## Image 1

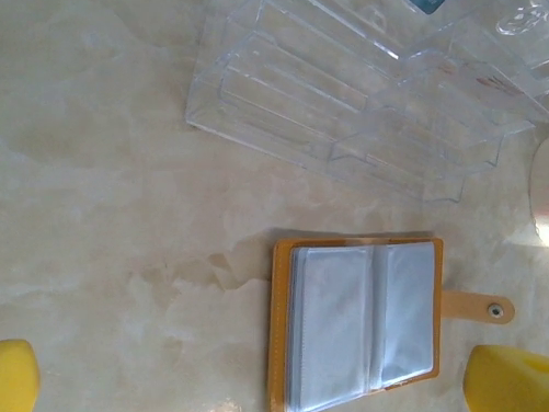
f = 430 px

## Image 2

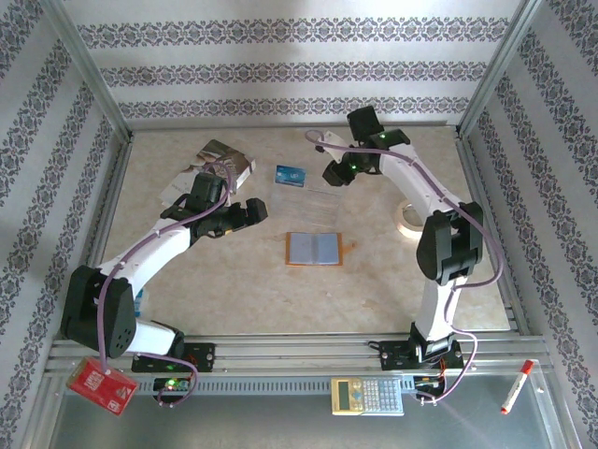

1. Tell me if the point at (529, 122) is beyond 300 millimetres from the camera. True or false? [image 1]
true
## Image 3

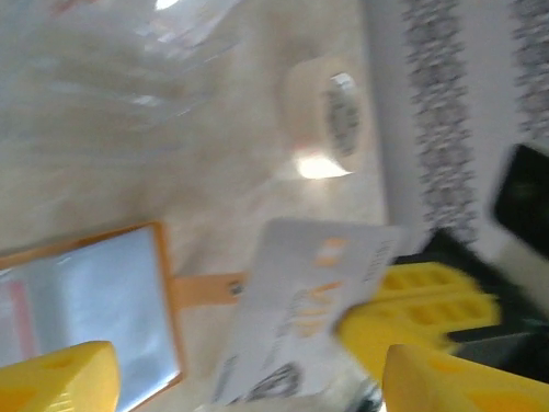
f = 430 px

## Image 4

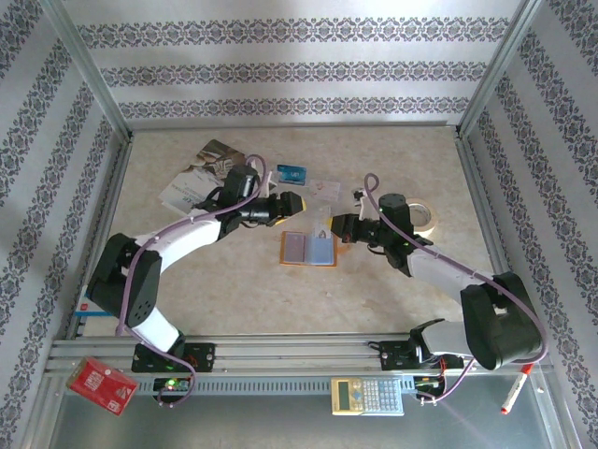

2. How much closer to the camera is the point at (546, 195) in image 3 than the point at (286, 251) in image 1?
61 millimetres
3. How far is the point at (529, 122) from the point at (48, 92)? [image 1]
437 millimetres
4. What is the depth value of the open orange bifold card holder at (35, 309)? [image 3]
188 millimetres
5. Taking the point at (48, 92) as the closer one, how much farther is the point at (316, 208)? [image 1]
91 millimetres
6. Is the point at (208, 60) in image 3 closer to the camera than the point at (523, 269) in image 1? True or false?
true
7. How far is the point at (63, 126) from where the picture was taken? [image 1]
178 millimetres
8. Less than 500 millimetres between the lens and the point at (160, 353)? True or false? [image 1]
true
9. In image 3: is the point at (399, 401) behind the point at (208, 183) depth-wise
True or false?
false
